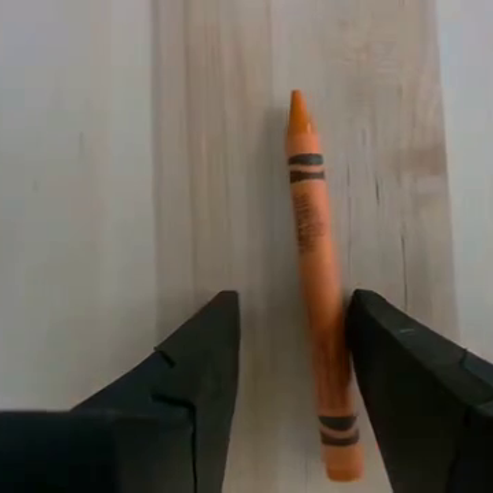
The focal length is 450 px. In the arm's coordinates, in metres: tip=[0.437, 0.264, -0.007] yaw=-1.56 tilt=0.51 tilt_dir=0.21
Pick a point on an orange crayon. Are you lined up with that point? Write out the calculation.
Orange crayon: at (315, 274)
Where the gripper would land: (306, 320)
Error right in the image ≈ 0.002 m
Error up in the image ≈ 0.010 m
Image right, in the arm's axes = (cos(yaw), sin(yaw)) = (cos(-1.56), sin(-1.56)) = (0.011, -1.000)
Image up, in the arm's axes = (-sin(yaw), cos(yaw)) = (1.000, 0.011)
Move = error right × image right + error up × image up = 0.002 × (0.011, -1.000) + 0.010 × (1.000, 0.011) = (0.010, -0.002) m
New position = tip + move = (0.437, 0.264) + (0.010, -0.002) = (0.447, 0.262) m
Distance to move = √(0.010² + (-0.002)²) = 0.010 m
Lined up (within 0.02 m)? 0.010 < 0.02, so yes
